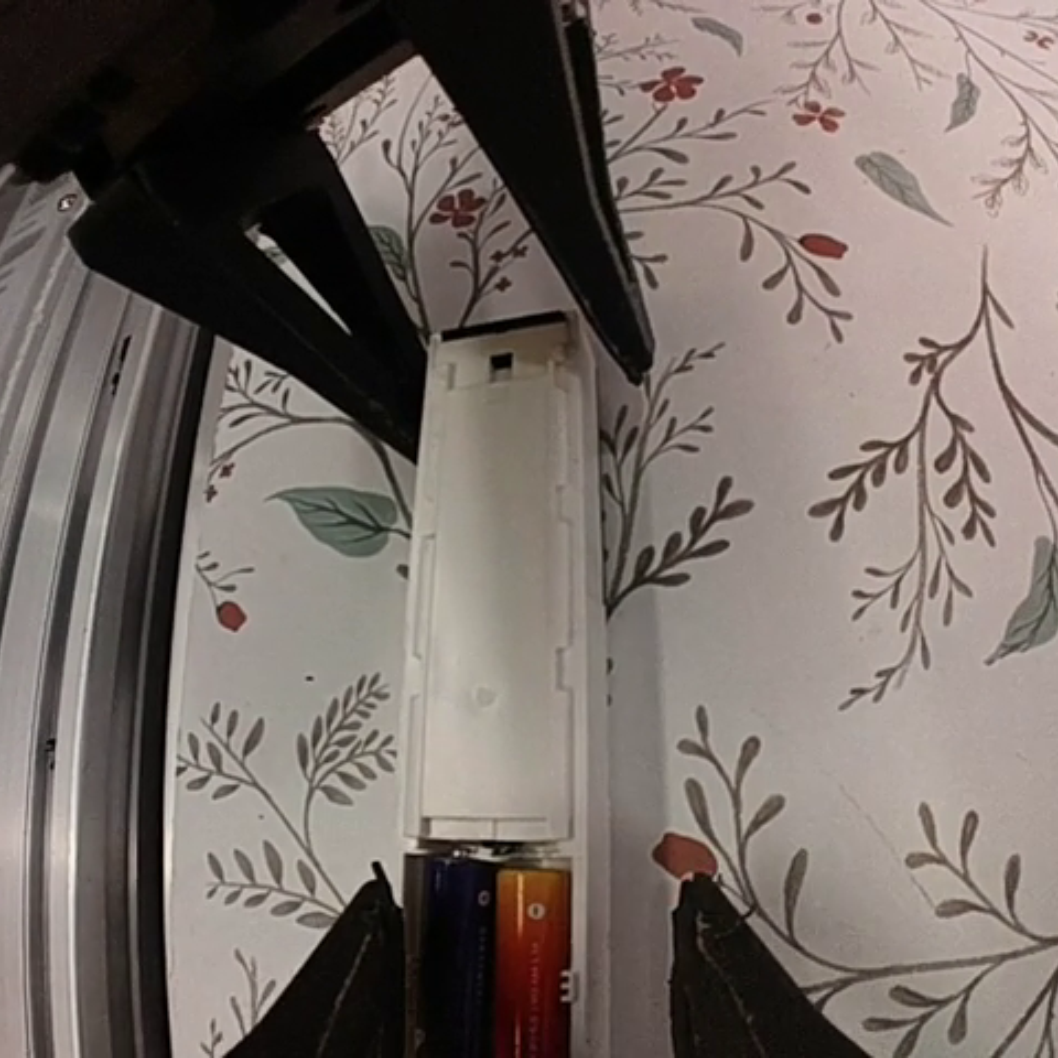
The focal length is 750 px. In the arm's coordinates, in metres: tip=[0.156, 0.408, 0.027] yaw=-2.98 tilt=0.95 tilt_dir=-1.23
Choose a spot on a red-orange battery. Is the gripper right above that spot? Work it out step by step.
Red-orange battery: pixel (530, 1012)
Going straight down, the gripper lands at: (535, 908)
Offset right in the image ≈ 0.000 m
Offset up in the image ≈ -0.015 m
Image right, in the arm's axes = (cos(yaw), sin(yaw)) = (cos(-2.98), sin(-2.98)) = (-0.987, -0.161)
Image up, in the arm's axes = (-sin(yaw), cos(yaw)) = (0.161, -0.987)
Move = offset right × image right + offset up × image up = 0.000 × (-0.987, -0.161) + (-0.015) × (0.161, -0.987) = (-0.002, 0.015) m
Target = tip + move = (0.156, 0.408) + (-0.002, 0.015) = (0.154, 0.423) m
Distance to move = √((-0.002)² + 0.015²) = 0.015 m
Lined up (within 0.02 m)? 0.015 < 0.02, so yes
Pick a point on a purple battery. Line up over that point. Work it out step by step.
Purple battery: pixel (461, 909)
Going straight down, the gripper lands at: (535, 908)
Offset right in the image ≈ -0.010 m
Offset up in the image ≈ 0.000 m
Image right, in the arm's axes = (cos(yaw), sin(yaw)) = (cos(-2.98), sin(-2.98)) = (-0.987, -0.161)
Image up, in the arm's axes = (-sin(yaw), cos(yaw)) = (0.161, -0.987)
Move = offset right × image right + offset up × image up = -0.010 × (-0.987, -0.161) + 0.000 × (0.161, -0.987) = (0.010, 0.002) m
Target = tip + move = (0.156, 0.408) + (0.010, 0.002) = (0.166, 0.410) m
Distance to move = √(0.010² + 0.002²) = 0.010 m
Lined up before the move (within 0.02 m)? 0.010 < 0.02, so yes
